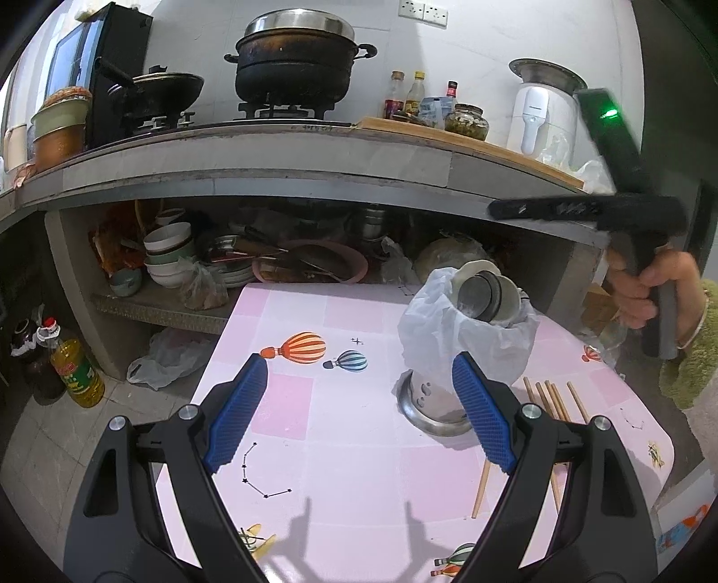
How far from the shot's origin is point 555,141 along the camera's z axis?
0.465 meters

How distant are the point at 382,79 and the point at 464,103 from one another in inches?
11.71

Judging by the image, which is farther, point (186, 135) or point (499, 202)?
point (186, 135)

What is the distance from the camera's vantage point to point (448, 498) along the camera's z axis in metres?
0.213

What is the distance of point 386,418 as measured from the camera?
0.305 m

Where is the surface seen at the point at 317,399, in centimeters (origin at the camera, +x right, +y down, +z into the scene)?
(-5.5, 14.2, 31.8)

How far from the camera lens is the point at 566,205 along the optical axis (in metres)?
0.139

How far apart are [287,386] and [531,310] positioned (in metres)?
0.301

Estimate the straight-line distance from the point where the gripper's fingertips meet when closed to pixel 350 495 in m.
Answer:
0.193

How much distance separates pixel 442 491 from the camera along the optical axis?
8.72 inches

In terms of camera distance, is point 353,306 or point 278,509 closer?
point 278,509

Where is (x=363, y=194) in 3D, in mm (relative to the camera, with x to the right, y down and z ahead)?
(4, -144, 423)

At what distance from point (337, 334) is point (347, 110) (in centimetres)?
73.7

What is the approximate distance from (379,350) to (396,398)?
0.091 m

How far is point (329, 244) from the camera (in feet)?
2.560

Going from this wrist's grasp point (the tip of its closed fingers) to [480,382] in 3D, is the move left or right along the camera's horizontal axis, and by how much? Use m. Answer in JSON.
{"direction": "right", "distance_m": 0.046}

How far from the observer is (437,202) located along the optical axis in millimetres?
431

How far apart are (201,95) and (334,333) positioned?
969mm

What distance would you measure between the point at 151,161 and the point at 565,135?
3.354ft

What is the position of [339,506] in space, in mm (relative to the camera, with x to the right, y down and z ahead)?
(-21, 214, 202)

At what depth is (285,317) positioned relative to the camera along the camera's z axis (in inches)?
17.01

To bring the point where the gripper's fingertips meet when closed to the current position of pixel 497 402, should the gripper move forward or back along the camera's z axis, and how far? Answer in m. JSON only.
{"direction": "back", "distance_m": 0.049}

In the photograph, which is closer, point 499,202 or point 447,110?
point 499,202

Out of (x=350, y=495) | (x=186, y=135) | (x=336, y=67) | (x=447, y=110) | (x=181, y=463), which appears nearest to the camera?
(x=181, y=463)

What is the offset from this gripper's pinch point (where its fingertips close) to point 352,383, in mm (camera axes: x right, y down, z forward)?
(-11, 96, 218)

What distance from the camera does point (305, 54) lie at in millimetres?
391

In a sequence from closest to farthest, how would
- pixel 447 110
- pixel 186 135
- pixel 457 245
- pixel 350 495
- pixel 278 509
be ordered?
pixel 278 509 → pixel 350 495 → pixel 186 135 → pixel 457 245 → pixel 447 110
